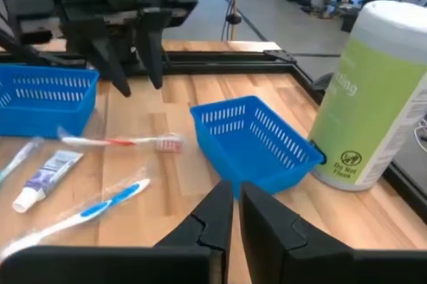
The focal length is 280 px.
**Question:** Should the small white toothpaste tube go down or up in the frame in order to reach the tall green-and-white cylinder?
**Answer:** up

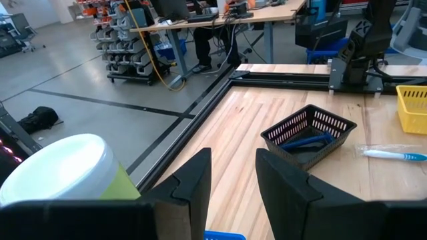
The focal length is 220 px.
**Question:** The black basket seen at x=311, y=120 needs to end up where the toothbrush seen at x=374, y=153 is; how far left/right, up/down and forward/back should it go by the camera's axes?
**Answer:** right 3.3 in / down 2.5 in / back 3.5 in

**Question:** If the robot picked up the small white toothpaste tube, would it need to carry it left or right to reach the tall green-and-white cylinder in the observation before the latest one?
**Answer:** right

